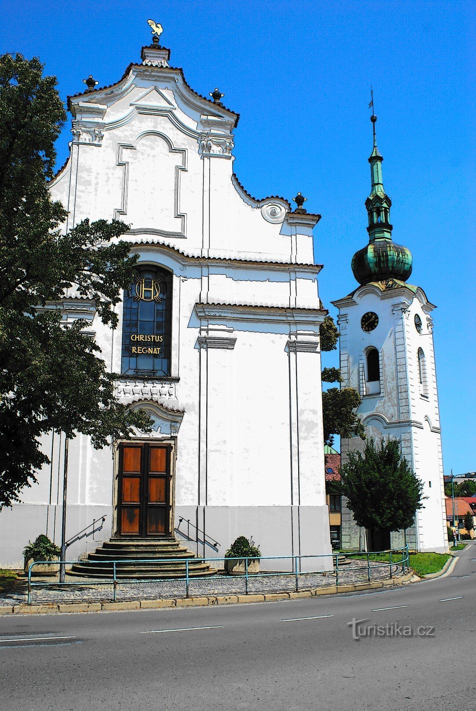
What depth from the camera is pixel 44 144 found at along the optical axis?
16.3 meters

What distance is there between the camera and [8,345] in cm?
1417

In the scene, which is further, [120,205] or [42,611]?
[120,205]

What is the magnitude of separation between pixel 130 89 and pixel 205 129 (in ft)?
9.92

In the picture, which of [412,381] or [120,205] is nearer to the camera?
[120,205]

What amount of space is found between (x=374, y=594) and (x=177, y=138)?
16832mm

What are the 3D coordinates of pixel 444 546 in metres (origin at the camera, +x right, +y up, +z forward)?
(12.65, -11.74, 41.34)

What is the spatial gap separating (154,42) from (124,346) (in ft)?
38.4

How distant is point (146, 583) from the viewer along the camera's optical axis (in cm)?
1758

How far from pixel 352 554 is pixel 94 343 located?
9.01 meters

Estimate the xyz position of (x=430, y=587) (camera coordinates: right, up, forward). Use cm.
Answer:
(520, -628, 1823)

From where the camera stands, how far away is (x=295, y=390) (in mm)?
23000

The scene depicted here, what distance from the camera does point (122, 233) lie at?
1680 cm

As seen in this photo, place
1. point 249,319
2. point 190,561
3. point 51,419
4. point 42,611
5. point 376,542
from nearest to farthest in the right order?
point 42,611, point 51,419, point 190,561, point 249,319, point 376,542

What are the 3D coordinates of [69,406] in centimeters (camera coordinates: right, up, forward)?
(-381, -116, 1525)

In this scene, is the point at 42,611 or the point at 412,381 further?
the point at 412,381

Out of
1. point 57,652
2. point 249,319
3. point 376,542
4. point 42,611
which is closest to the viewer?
point 57,652

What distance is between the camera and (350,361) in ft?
146

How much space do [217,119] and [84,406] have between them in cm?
1374

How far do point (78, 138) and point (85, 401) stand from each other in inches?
474

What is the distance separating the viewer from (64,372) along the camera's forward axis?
14992 mm

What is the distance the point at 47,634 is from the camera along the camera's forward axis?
998 centimetres

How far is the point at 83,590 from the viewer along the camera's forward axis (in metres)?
15.7
